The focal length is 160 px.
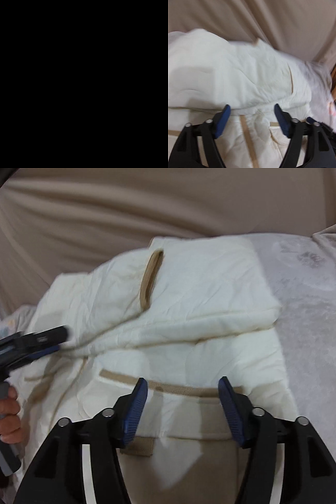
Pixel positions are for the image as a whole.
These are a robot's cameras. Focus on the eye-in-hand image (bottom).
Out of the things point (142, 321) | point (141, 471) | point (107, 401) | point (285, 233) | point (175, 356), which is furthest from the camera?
point (285, 233)

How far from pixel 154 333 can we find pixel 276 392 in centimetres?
13.4

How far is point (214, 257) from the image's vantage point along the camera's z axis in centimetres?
21.3

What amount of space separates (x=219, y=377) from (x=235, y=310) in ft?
0.219

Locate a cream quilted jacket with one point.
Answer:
(195, 313)

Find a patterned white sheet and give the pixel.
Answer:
[6, 326]

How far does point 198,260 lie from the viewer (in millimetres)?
220

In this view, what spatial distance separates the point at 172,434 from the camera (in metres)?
0.120

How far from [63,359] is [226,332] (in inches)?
10.13

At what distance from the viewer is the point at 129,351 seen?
0.591 feet

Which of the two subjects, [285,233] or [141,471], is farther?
[285,233]

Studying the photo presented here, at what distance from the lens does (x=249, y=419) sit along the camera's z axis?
66 mm

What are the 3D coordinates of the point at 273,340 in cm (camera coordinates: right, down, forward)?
(10.7, 0.4, 13.8)

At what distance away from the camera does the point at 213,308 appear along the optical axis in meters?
0.158

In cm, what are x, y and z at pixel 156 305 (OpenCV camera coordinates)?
(-1.4, -3.8, 19.8)

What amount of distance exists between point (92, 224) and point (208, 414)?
1.550ft

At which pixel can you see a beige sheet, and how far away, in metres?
(130,220), 0.311 metres

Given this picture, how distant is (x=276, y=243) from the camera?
0.244 metres

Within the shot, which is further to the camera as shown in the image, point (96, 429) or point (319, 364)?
point (319, 364)

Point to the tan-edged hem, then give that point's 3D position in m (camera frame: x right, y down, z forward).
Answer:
(182,388), at (0.013, 0.050, 0.147)

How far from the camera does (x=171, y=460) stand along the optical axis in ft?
0.341
